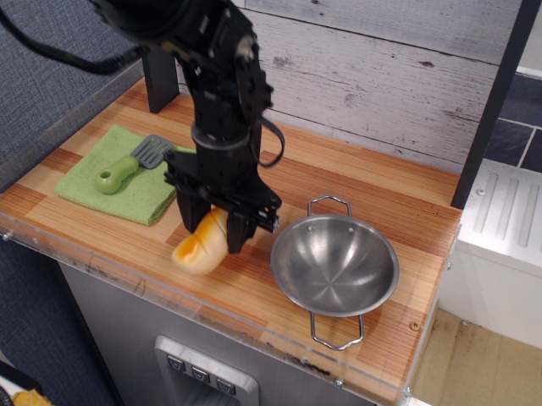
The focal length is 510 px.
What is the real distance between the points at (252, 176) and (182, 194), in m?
0.058
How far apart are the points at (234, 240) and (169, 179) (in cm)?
7.2
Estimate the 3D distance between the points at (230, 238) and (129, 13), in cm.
20.9
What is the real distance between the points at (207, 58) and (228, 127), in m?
0.072
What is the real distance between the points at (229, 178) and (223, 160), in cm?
1.8
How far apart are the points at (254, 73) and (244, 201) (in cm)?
10.6
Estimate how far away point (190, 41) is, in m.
0.257
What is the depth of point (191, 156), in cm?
40.0
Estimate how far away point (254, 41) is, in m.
0.302
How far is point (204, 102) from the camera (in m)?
0.330
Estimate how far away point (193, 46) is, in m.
0.261
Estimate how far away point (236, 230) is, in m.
0.391
